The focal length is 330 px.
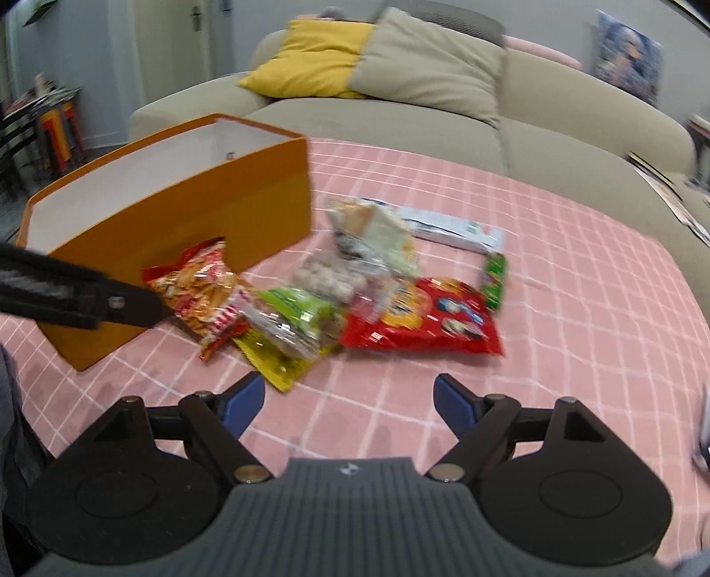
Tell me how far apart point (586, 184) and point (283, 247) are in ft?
2.071

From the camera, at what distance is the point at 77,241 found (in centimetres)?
17.4

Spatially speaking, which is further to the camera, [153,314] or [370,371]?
[370,371]

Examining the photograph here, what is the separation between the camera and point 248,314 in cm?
21.1

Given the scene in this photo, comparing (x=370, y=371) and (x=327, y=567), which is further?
(x=370, y=371)

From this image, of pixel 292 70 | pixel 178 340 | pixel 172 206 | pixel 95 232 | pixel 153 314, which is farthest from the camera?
pixel 292 70

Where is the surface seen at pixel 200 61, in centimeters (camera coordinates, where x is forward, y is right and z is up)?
(207.8, -129.9, 204.8)

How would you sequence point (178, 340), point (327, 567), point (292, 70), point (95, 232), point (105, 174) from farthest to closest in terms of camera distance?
1. point (292, 70)
2. point (105, 174)
3. point (178, 340)
4. point (95, 232)
5. point (327, 567)

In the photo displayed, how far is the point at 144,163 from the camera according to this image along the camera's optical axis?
1.128 ft

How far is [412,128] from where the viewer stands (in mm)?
651

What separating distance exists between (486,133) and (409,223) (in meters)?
0.531

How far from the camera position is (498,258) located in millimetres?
316

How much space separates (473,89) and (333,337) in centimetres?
88.9

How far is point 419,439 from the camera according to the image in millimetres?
206

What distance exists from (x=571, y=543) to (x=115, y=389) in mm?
296

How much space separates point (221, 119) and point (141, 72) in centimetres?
224.6

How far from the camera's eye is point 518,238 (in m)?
0.373

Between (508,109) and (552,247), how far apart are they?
83.8cm

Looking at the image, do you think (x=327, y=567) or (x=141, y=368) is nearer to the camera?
(x=327, y=567)

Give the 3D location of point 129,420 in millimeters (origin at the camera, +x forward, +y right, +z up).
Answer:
(71, -60, -32)

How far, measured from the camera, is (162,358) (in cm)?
24.1

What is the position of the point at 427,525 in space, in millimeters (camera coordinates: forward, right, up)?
(43, 12, -35)

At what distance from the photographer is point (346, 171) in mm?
481
